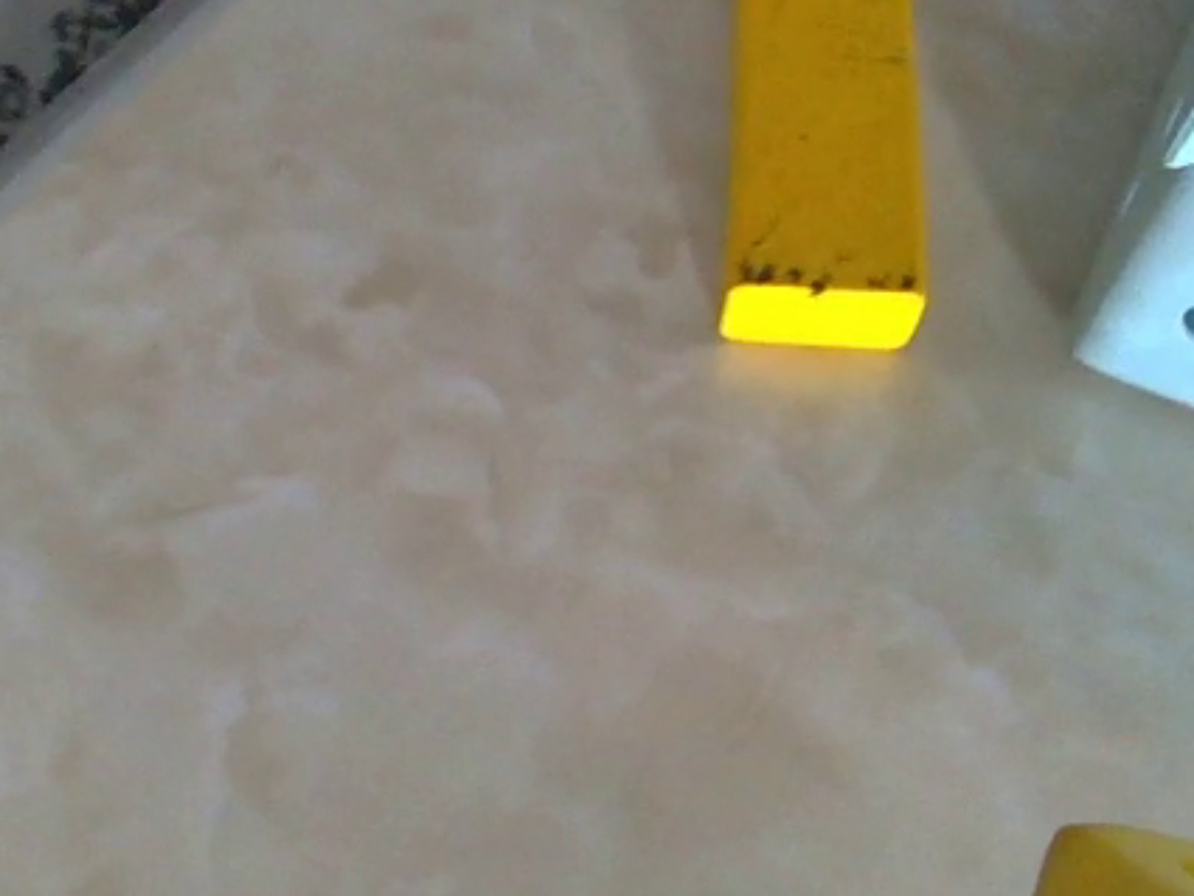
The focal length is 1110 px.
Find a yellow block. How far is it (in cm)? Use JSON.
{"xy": [824, 122], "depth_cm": 18.2}
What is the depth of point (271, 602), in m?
0.17
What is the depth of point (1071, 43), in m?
0.20
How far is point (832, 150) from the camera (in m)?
0.18
